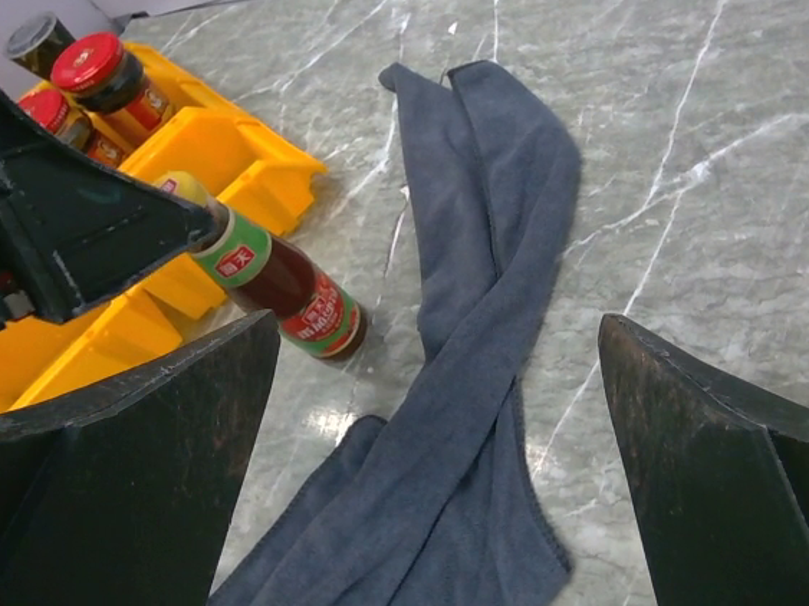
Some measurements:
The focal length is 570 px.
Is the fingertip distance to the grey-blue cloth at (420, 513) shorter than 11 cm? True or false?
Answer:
false
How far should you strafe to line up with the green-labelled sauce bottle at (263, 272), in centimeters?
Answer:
left 10.6 cm
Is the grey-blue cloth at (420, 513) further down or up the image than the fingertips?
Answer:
down
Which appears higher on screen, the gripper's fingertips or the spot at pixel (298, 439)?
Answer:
the gripper's fingertips
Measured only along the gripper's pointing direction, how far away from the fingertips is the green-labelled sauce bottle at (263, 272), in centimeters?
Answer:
12.0 cm
